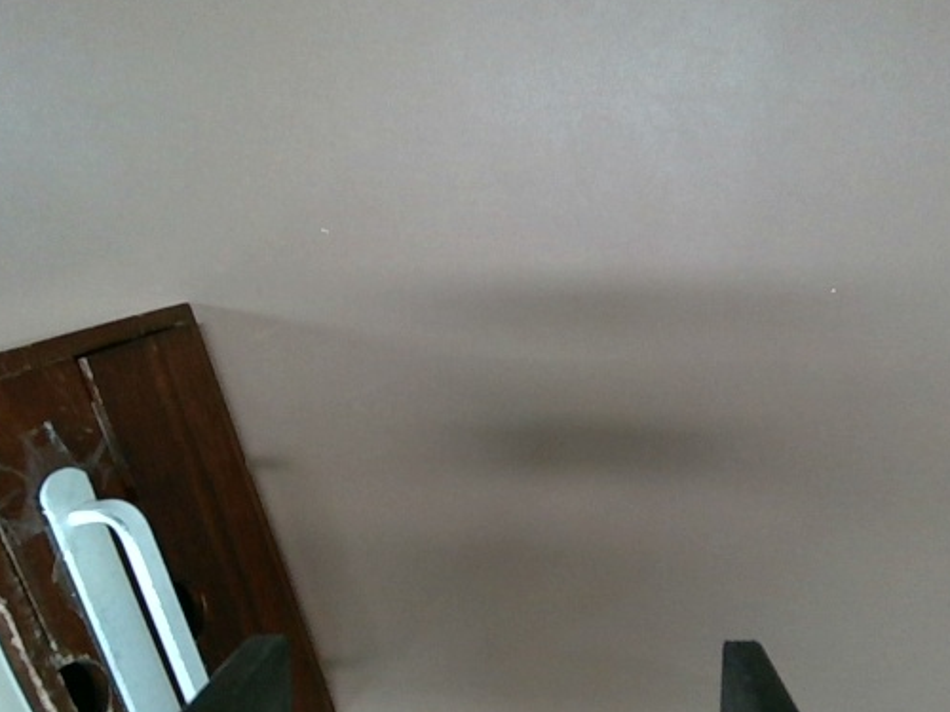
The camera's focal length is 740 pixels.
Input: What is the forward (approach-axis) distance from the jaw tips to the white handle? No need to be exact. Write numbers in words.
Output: two hundred eleven millimetres
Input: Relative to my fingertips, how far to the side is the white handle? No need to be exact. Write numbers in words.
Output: two hundred nine millimetres left
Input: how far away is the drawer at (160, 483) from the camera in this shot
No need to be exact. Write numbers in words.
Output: four hundred forty-five millimetres
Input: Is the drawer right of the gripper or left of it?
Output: left
